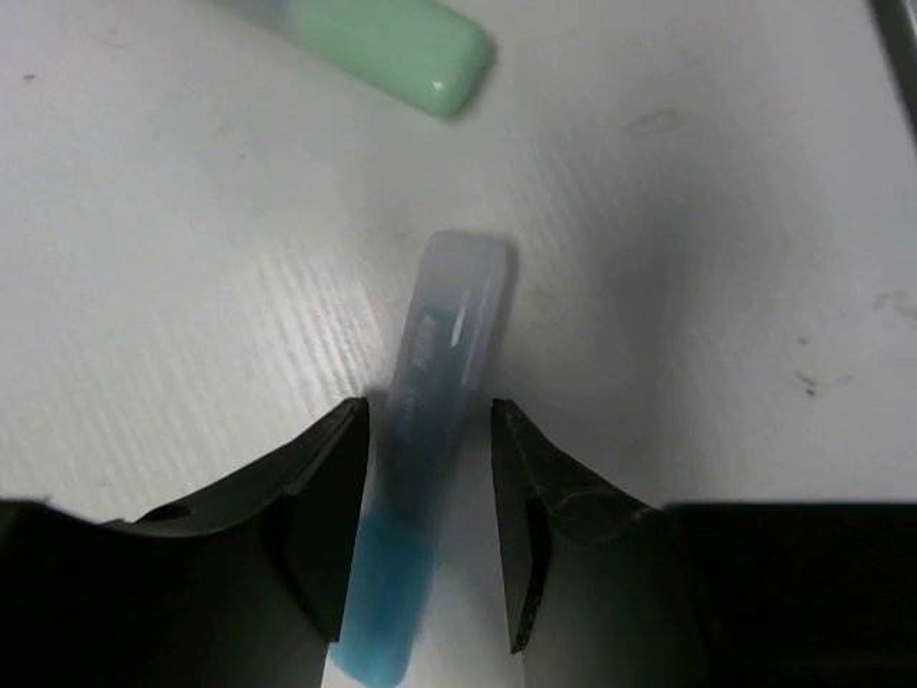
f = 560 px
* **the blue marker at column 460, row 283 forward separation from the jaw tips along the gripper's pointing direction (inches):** 0.8
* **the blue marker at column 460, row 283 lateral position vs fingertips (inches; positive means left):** -0.3
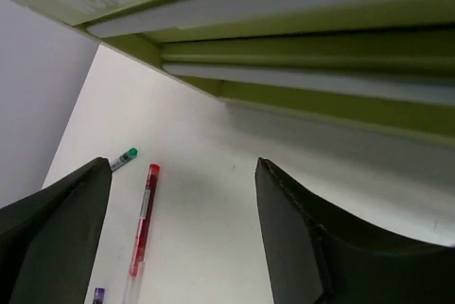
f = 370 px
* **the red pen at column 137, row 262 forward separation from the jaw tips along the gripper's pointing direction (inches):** 1.6
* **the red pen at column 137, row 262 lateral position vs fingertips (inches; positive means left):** 2.0
